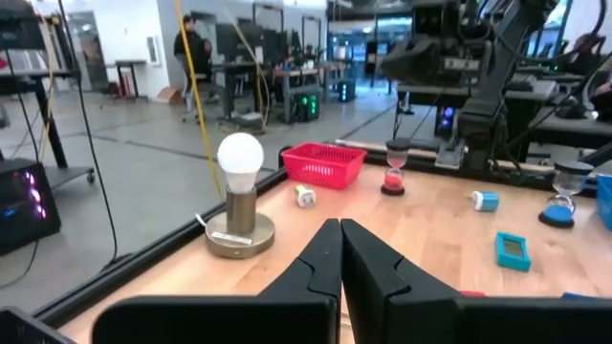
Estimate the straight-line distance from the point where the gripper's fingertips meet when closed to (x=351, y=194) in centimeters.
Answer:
49.1

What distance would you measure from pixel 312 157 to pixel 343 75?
4.871 metres

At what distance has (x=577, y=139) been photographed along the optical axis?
2.775 feet

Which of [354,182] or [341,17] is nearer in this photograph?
[354,182]

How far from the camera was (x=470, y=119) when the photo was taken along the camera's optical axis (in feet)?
2.067

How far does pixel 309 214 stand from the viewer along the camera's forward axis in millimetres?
521

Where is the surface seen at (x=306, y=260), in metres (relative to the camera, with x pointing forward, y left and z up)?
(0.073, 0.000, -0.020)

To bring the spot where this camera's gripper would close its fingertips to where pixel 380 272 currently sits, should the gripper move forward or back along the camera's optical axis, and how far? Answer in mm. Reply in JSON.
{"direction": "back", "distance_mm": 42}

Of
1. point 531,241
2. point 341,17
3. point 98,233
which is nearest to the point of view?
point 531,241

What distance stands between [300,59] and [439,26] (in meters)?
4.423

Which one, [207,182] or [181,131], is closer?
[207,182]

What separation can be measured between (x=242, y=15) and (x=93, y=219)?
392.6 cm

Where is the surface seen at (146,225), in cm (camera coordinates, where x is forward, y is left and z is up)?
(206.6, 108.2, -33.3)

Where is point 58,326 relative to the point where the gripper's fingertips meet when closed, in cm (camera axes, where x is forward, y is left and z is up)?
(19.0, 25.4, -12.9)

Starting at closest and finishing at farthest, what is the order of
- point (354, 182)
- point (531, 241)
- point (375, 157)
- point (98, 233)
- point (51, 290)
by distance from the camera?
1. point (531, 241)
2. point (354, 182)
3. point (375, 157)
4. point (51, 290)
5. point (98, 233)

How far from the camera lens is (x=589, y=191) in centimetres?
58.9

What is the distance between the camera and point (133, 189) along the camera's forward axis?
8.534 ft

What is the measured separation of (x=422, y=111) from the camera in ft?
3.735

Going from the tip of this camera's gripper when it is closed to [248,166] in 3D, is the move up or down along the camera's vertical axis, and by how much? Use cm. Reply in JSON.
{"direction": "up", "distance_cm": 3.0}

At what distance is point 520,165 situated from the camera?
0.695 meters

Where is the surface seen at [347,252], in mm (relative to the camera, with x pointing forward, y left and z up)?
(85, -11, -21)

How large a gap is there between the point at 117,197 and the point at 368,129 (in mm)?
2820

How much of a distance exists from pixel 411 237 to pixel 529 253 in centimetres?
15.3

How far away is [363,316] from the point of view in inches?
2.94

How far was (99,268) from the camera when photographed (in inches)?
64.35

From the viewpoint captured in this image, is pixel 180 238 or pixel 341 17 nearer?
pixel 180 238

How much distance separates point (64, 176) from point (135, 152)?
102.6 cm
